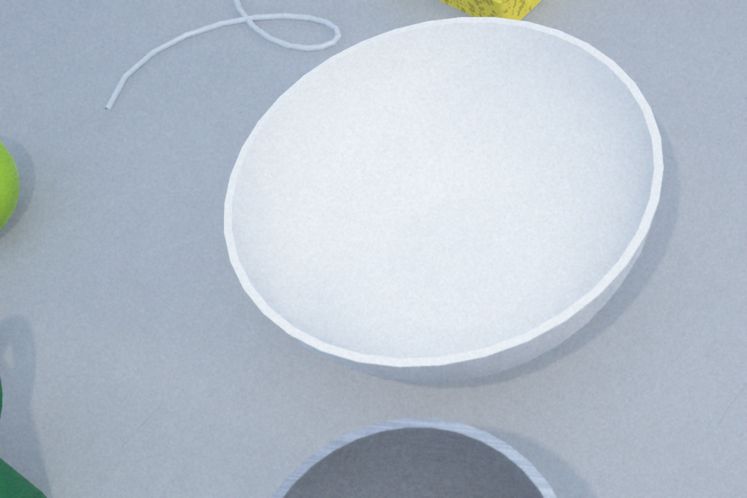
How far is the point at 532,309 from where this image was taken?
399mm

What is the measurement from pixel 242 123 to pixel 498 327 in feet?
0.579

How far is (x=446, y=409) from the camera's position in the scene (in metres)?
0.389

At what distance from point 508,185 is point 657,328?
8.8 centimetres

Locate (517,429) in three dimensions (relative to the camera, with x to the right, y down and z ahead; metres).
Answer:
(0.051, 0.064, 0.378)

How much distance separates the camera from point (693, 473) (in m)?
0.354

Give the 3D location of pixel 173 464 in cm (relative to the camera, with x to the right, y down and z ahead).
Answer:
(-7.6, 8.2, 40.3)

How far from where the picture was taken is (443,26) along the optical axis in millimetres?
422

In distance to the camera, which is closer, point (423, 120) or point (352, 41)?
point (423, 120)

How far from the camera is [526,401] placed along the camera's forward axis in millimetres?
384

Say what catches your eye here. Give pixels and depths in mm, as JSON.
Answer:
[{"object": "bowl", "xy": [445, 198], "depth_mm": 442}]

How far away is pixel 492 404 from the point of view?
386mm

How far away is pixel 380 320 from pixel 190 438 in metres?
0.087

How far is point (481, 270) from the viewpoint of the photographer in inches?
16.41

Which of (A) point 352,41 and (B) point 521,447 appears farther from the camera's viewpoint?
(A) point 352,41

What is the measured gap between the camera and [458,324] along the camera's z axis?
405 millimetres

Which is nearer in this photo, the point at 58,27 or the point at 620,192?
the point at 620,192

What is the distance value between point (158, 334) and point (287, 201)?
0.080m
